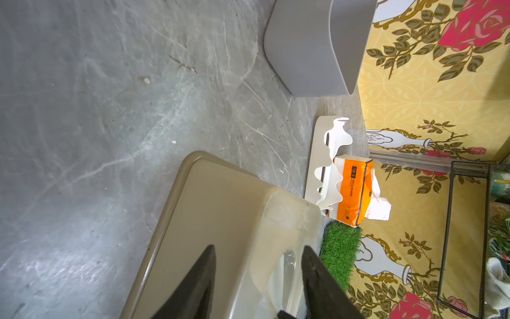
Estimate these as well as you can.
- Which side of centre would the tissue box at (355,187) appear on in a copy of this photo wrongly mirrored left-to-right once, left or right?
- left
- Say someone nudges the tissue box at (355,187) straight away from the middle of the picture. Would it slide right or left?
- right
